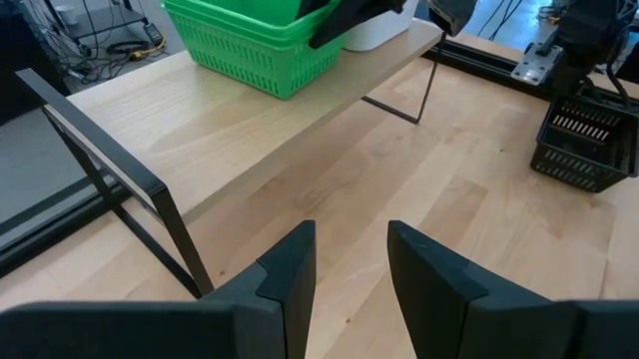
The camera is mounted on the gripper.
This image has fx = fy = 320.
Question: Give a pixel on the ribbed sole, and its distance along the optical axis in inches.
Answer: ribbed sole not found

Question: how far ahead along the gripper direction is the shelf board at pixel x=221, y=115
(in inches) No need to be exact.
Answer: 7 inches

